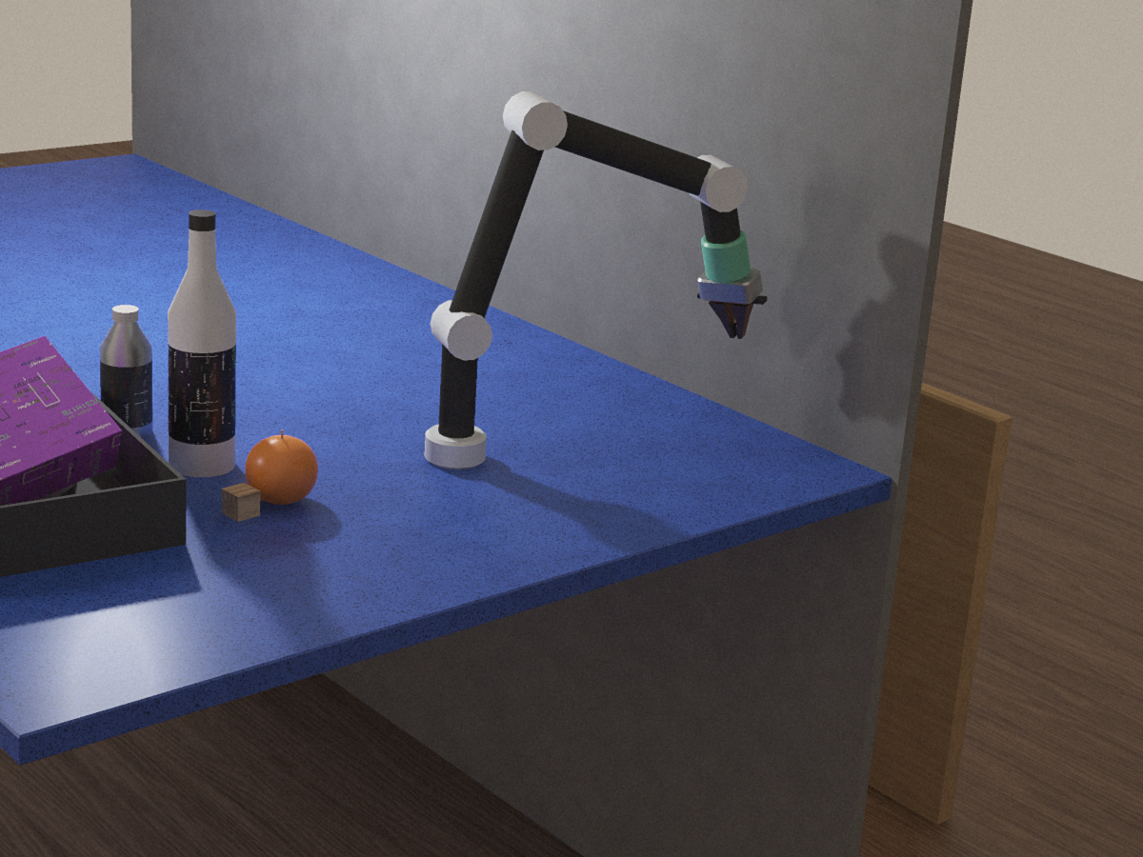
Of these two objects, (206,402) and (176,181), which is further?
(176,181)

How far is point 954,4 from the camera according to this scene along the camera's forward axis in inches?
88.66

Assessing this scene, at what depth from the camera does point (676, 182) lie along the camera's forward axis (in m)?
2.369

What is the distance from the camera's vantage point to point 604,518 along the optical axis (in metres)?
2.276

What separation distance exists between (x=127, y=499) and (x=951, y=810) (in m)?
1.661

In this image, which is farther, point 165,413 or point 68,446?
point 165,413

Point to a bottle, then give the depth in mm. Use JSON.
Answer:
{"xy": [202, 361], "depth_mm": 2263}

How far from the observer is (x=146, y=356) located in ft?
7.820

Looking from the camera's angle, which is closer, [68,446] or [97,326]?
[68,446]

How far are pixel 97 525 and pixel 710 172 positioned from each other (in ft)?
2.686

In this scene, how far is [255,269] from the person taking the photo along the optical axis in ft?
10.163

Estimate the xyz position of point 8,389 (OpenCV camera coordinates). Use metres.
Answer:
(-0.600, -0.041, 2.154)

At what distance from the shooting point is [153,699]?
182.5 cm

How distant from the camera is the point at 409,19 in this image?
302.9 centimetres

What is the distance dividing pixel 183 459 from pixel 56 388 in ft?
0.624

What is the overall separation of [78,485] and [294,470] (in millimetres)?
252

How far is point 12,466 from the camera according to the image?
82.31 inches

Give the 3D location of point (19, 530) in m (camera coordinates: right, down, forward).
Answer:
(-0.554, 0.103, 2.028)
